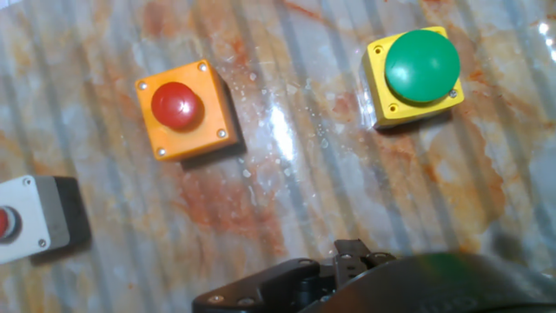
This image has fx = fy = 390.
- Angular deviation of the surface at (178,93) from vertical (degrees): 81
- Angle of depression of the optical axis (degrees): 83
